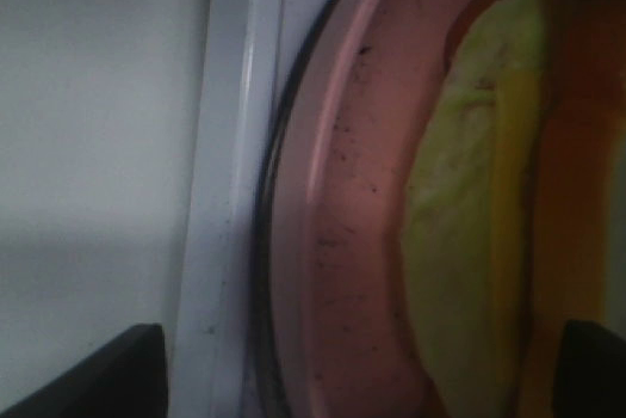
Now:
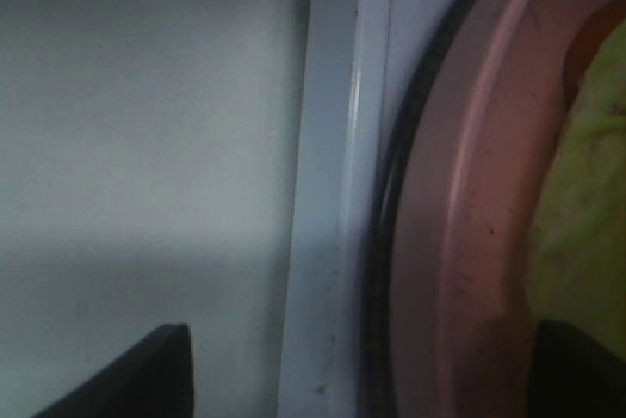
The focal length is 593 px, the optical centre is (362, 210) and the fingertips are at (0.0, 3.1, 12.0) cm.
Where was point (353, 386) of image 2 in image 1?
[241, 324]
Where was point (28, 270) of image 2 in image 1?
out of view
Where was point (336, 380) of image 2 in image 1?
[226, 320]
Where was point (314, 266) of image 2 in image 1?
[207, 231]
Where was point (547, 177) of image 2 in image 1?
[421, 143]
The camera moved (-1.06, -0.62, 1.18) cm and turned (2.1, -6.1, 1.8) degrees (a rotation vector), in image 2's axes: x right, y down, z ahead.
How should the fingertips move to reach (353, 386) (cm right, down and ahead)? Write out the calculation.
In image 1: (241, 324)
Lens distortion: small
Without the rotation = (241, 324) rotated by (-2.1, 6.1, -1.8) degrees = (309, 348)
Disparity in x = 309 - 353 = -44 px
Pixels from centre = 309 - 362 = -53 px
Depth = (focal length * move right - pixels from centre * move ahead) / disparity = (593 * (-1.06) - (-53) * 1.18) / (-44) = (-628.58 - (-62.54)) / (-44) = -566.04 / (-44) = 12.9 cm
Right of the camera = (x - centre x) * depth / focal length = (353 - 362) * 12.9 / 593 = -0.2 cm
Down from the camera = (y - centre y) * depth / focal length = (386 - 210) * 12.9 / 593 = 3.8 cm
Offset = (right, down, depth) - fingertips = (-0.2, 3.8, 12.9) - (0.0, 3.1, 12.0) = (-0.2, 0.7, 0.9) cm
Would closing now pinch that exact spot? maybe
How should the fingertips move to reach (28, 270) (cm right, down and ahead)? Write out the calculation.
In image 1: out of view, so can't triangulate
Depth by eye ~ 14.6 cm
Right of the camera = (x - centre x) * depth / focal length = (28 - 362) * 14.6 / 593 = -8.2 cm
Down from the camera = (y - centre y) * depth / focal length = (270 - 210) * 14.6 / 593 = 1.5 cm
Offset = (right, down, depth) - fingertips = (-8.2, 1.5, 14.6) - (0.0, 3.1, 12.0) = (-8.2, -1.6, 2.6) cm
Would closing now pinch that exact spot? no
